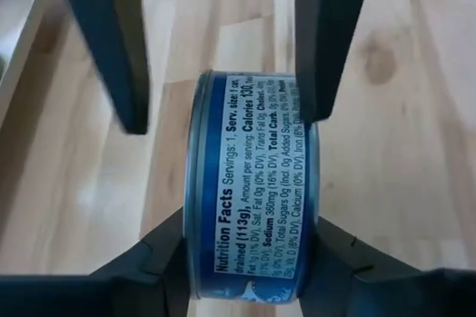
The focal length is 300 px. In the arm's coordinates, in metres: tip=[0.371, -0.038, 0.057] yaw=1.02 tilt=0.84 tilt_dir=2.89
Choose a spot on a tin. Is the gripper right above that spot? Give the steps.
Tin: at (249, 190)
Spot straight below the gripper: (241, 217)
Error right in the image: about 0.012 m
Error up in the image: about -0.004 m
Image right, in the arm's axes = (cos(yaw), sin(yaw)) = (cos(1.02), sin(1.02)) = (0.523, 0.852)
Image up, in the arm's axes = (-sin(yaw), cos(yaw)) = (-0.852, 0.523)
Move = error right * image right + error up * image up = 0.012 * (0.523, 0.852) + (-0.004) * (-0.852, 0.523) = (0.010, 0.008) m
New position = tip + move = (0.371, -0.038) + (0.010, 0.008) = (0.381, -0.030) m
Distance to move = sqrt(0.010^2 + 0.008^2) = 0.013 m
Lined up (within 0.02 m)? 0.013 < 0.02, so yes
